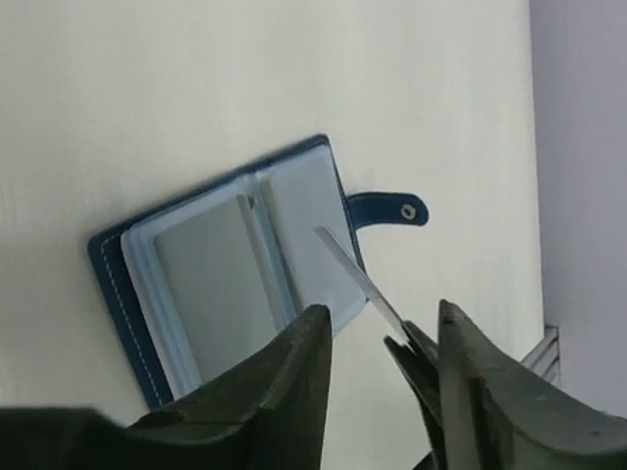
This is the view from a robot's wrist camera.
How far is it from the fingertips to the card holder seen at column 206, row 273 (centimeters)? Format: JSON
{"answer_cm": 10.3}

